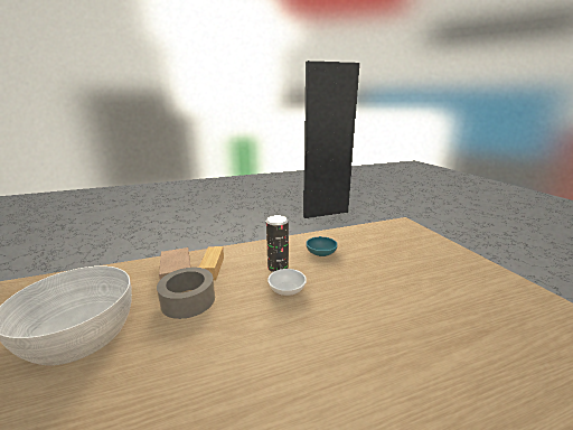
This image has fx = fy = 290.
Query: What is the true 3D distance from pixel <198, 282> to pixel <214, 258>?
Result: about 0.085 m
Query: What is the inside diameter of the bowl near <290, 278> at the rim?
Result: about 0.078 m
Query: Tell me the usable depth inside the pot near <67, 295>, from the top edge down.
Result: about 0.074 m
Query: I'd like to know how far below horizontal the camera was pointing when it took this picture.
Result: about 22 degrees
